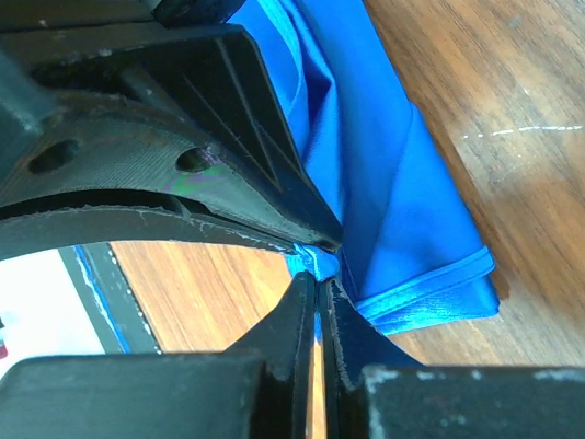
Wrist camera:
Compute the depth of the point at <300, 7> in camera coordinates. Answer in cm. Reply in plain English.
The estimated depth of the point at <300, 7> from the camera is 17.9 cm.

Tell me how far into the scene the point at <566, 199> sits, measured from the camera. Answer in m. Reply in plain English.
In this image, the depth of the point at <566, 199> is roughly 0.134 m.

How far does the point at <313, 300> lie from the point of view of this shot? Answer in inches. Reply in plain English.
Measured from the camera, the point at <313, 300> is 4.5 in away.

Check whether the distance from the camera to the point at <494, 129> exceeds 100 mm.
Yes.

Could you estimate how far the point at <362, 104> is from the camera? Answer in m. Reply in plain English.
From the viewpoint of this photo, the point at <362, 104> is 0.170 m away.

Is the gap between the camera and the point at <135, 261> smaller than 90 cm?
Yes.

